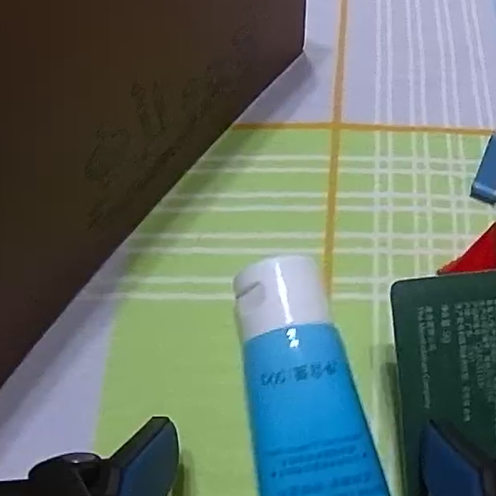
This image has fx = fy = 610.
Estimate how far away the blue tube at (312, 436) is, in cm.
16.8
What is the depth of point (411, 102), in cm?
24.3
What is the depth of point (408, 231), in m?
0.21
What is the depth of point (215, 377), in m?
0.19
